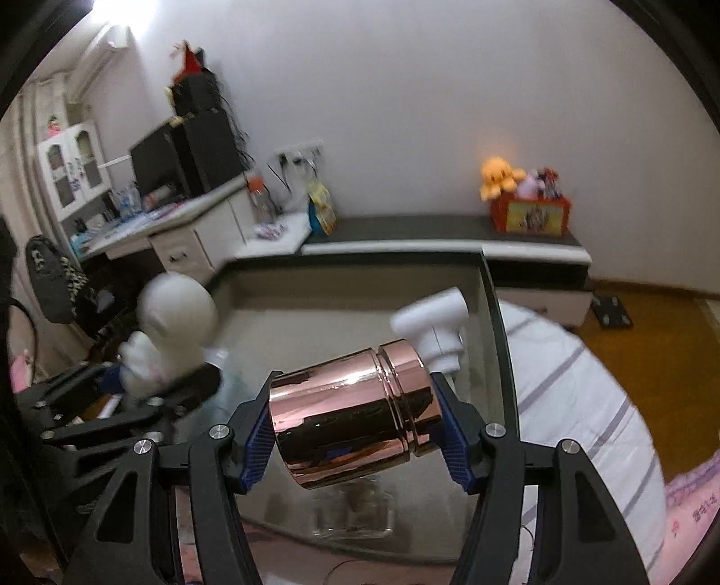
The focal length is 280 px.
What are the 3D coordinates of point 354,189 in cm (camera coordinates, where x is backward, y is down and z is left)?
(-117.3, -53.5, -0.2)

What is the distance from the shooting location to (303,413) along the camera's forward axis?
0.08 metres

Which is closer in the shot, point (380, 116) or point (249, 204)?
point (380, 116)

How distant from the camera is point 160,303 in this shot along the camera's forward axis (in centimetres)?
11.2

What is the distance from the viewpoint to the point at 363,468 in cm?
8.4

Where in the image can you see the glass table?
(500, 333)

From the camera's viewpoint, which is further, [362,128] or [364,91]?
[362,128]

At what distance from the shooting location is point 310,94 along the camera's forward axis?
91.0 cm

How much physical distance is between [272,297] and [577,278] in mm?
1073

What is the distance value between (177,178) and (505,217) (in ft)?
5.09

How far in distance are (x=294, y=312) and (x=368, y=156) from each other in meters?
1.02

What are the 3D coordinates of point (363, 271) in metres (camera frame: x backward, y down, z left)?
(-0.260, -0.034, -0.009)

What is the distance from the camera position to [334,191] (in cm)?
120.0

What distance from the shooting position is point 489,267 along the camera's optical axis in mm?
889

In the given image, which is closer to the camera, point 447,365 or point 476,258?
point 447,365

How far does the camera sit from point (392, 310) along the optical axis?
0.848 feet

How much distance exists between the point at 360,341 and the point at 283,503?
14.4 cm

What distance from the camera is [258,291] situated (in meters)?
0.30
